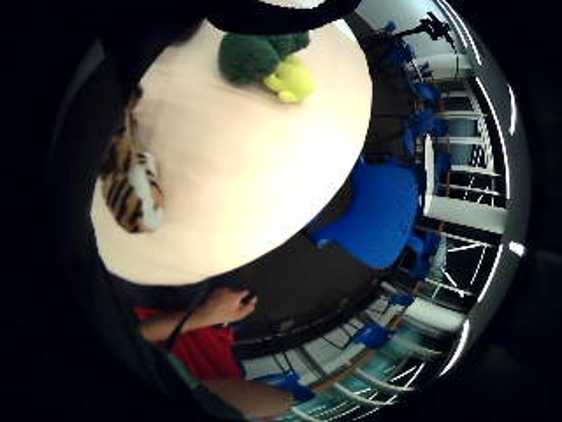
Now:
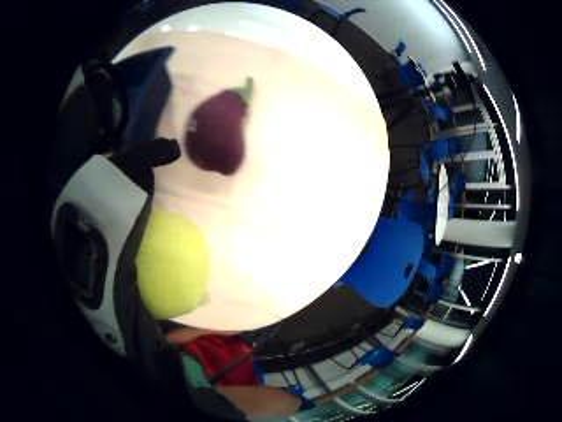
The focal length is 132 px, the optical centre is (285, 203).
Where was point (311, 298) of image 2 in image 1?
[282, 227]
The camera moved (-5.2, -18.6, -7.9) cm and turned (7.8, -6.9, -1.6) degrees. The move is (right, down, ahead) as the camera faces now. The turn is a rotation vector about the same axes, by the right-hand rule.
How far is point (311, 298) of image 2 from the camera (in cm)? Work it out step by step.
In image 1: (282, 227)
Lens distortion: too large to triangulate
Depth by eye: about 31.6 cm
